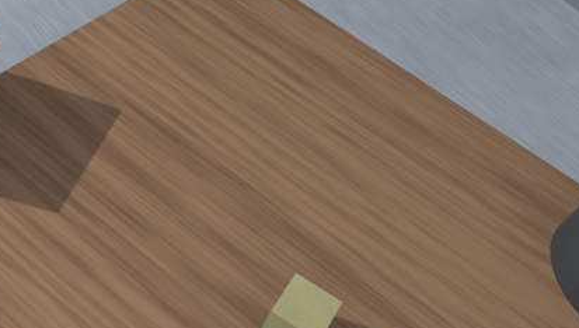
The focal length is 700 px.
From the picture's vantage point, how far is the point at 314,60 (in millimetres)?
367

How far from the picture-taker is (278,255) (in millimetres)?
283

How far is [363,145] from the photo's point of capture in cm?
33.8

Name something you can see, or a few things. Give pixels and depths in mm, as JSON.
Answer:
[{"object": "block", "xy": [299, 318], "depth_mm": 244}]

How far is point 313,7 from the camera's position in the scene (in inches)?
15.78

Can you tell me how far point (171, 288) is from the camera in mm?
259

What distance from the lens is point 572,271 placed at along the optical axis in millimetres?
308

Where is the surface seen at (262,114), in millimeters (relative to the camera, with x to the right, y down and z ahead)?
(-13, -23, 332)

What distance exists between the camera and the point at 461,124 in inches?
14.45

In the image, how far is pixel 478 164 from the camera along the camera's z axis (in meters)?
0.351
